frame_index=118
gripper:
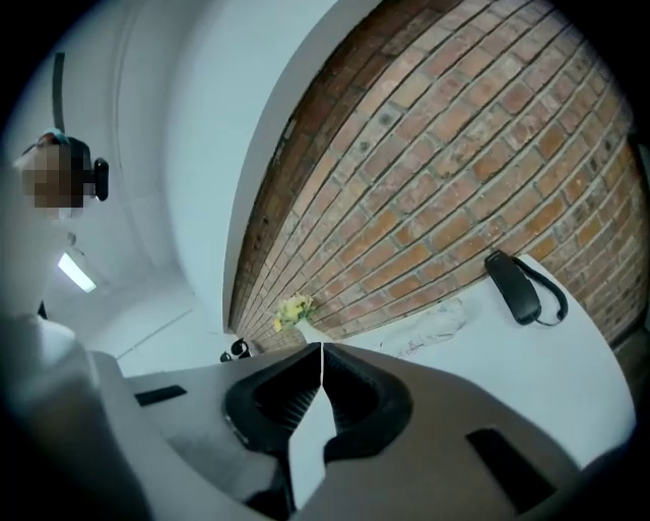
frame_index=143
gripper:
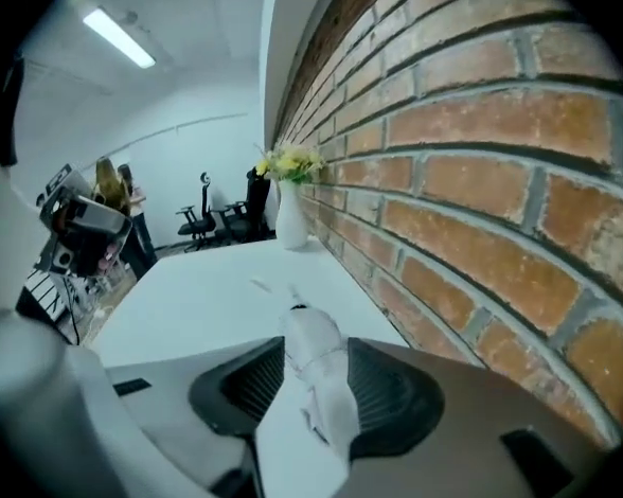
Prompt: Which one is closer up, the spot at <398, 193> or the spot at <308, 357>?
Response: spot at <308, 357>

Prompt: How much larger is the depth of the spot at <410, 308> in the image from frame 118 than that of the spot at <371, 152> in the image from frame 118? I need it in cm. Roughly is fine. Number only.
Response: 11

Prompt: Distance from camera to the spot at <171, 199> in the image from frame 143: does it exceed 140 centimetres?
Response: yes

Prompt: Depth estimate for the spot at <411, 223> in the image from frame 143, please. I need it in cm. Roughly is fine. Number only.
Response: 17

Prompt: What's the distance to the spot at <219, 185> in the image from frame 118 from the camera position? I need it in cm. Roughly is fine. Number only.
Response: 47

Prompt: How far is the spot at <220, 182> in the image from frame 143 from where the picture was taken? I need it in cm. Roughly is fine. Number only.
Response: 230

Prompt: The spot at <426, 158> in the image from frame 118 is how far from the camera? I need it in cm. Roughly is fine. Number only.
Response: 26

